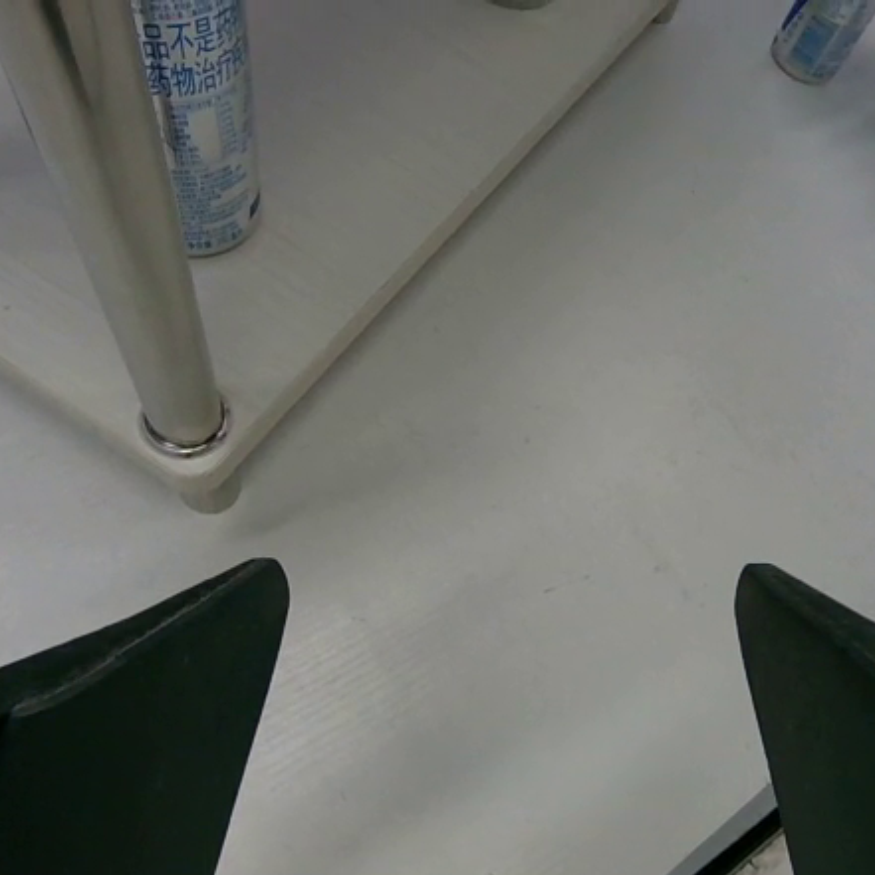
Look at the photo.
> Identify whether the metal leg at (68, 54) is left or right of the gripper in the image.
left
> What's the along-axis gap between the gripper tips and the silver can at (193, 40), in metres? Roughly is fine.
0.16 m
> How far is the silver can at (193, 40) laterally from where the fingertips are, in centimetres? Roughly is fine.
9 cm left
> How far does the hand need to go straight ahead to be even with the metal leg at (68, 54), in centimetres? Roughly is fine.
6 cm
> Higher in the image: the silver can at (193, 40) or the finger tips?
the silver can at (193, 40)
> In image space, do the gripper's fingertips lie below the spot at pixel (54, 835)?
no
